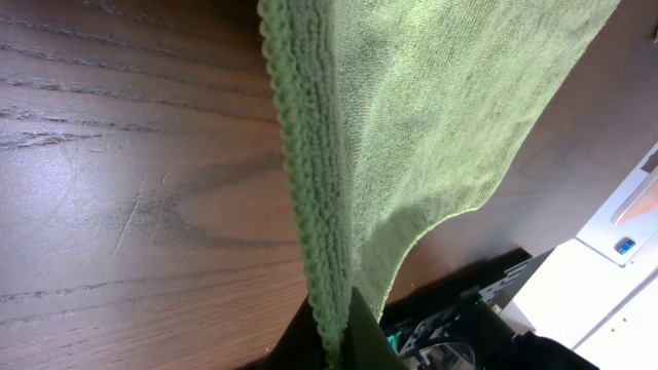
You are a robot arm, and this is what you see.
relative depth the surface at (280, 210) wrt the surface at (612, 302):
-3.161 metres
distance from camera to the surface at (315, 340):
0.064 metres
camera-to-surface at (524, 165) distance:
0.338 metres
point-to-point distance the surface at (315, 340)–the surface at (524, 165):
0.343 metres
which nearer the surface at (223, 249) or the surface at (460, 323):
the surface at (223, 249)
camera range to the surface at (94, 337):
0.159 metres
